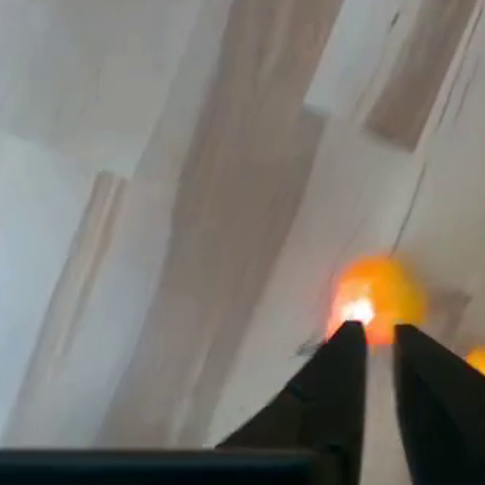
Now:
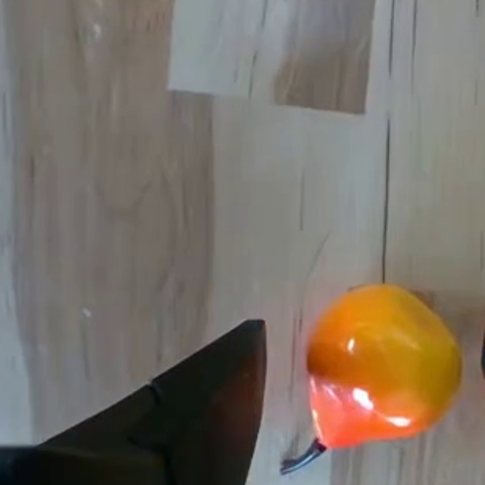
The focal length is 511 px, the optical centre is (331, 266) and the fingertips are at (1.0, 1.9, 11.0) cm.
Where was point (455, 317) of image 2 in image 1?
[430, 295]
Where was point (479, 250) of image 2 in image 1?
[456, 258]
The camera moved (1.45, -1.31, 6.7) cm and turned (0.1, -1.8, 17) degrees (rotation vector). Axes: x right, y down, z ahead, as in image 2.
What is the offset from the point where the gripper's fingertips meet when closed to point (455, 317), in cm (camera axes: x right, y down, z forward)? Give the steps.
Same point in image 1: (430, 295)
Lens distortion: small
Without the rotation = (430, 295) rotated by (-0.1, 1.8, -17) degrees = (451, 263)
Disparity in y = 263 − 317 = -54 px
Pixels from centre = 263 − 266 = -3 px
Depth = (focal length × move down − pixels from centre × move ahead) ÷ disparity = (511 × (-1.31) − (-3) × 6.7) ÷ (-54) = (-669.41 − (-20.1)) ÷ (-54) = -649.31 ÷ (-54) = 12.0 cm
Right of the camera = (x − centre x) × depth ÷ focal length = (455 − 331) × 12.0 ÷ 511 = 2.9 cm
Down from the camera = (y − centre y) × depth ÷ focal length = (317 − 266) × 12.0 ÷ 511 = 1.2 cm
Offset = (right, down, depth) − fingertips = (2.9, 1.2, 12.0) − (1.0, 1.9, 11.0) = (1.9, -0.7, 1.0) cm
Between the fingers? maybe
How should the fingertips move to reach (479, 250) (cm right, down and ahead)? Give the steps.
Same point in image 1: (456, 258)
Lens distortion: small
Without the rotation = (456, 258) rotated by (-0.1, 1.8, -17) degrees = (465, 220)
Disparity in y = 220 − 250 = -30 px
Pixels from centre = 220 − 266 = -46 px
Depth = (focal length × move down − pixels from centre × move ahead) ÷ disparity = (511 × (-1.31) − (-46) × 6.7) ÷ (-30) = (-669.41 − (-308.2)) ÷ (-30) = -361.21 ÷ (-30) = 12.0 cm
Right of the camera = (x − centre x) × depth ÷ focal length = (479 − 331) × 12.0 ÷ 511 = 3.5 cm
Down from the camera = (y − centre y) × depth ÷ focal length = (250 − 266) × 12.0 ÷ 511 = -0.4 cm
Offset = (right, down, depth) − fingertips = (3.5, -0.4, 12.0) − (1.0, 1.9, 11.0) = (2.5, -2.3, 1.0) cm
Between the fingers? no
